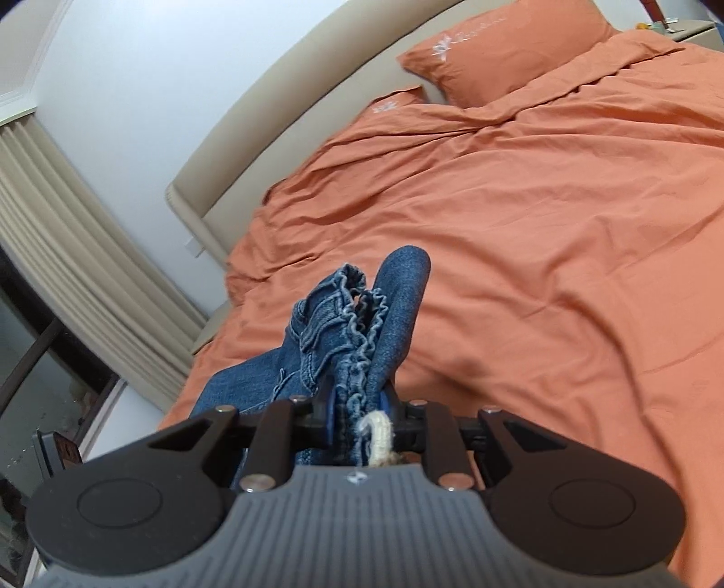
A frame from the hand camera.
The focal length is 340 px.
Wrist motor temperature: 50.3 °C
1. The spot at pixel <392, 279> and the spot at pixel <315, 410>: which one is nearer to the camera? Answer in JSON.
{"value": "spot at pixel <315, 410>"}
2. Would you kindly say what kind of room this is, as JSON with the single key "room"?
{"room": "bedroom"}
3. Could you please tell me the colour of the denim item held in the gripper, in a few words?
Dark blue
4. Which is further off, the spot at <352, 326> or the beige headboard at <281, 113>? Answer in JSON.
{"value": "beige headboard"}
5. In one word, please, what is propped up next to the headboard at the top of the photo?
Pillow
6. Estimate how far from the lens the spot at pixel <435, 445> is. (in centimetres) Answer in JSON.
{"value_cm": 7.1}
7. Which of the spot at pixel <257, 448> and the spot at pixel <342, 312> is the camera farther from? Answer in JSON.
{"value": "spot at pixel <342, 312>"}
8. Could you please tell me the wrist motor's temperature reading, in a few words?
50.3 °C
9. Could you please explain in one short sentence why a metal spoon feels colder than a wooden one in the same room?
Metal conducts heat away from your hand faster than wood does.
